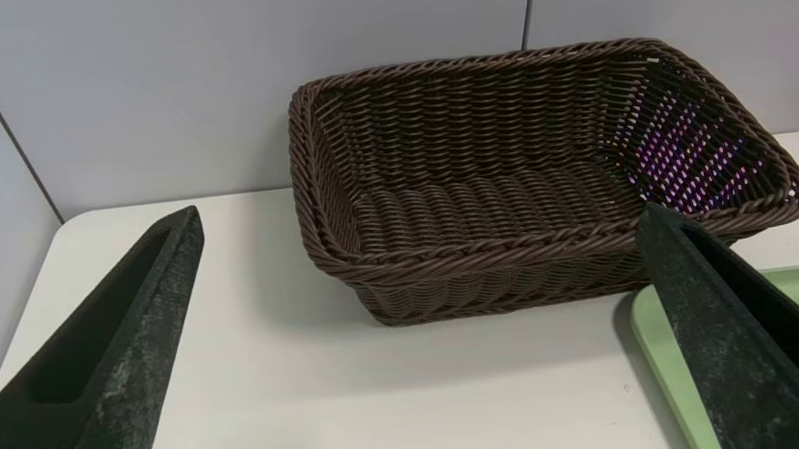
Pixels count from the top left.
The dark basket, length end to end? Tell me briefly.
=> The maximum extent of the dark basket is roughly 11.7 inches.
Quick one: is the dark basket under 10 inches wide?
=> yes
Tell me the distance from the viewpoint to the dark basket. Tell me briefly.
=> The dark basket appears at a camera distance of 19.3 inches.
